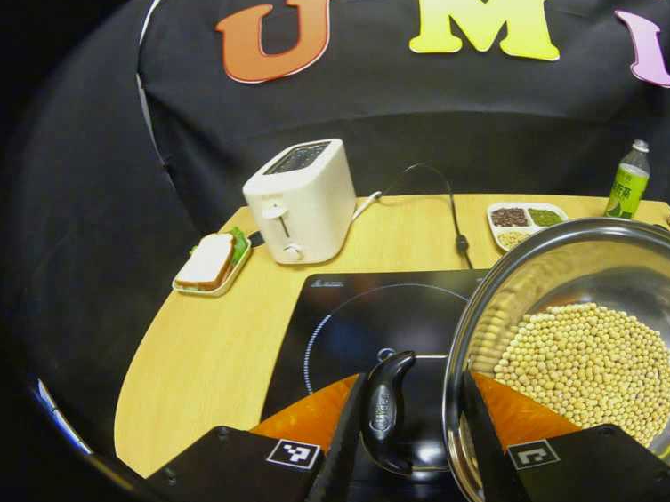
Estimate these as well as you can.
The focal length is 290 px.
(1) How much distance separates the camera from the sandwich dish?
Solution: 0.46 meters
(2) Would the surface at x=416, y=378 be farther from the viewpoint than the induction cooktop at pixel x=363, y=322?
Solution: nope
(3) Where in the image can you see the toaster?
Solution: x=302, y=200
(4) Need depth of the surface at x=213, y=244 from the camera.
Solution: 0.50 meters
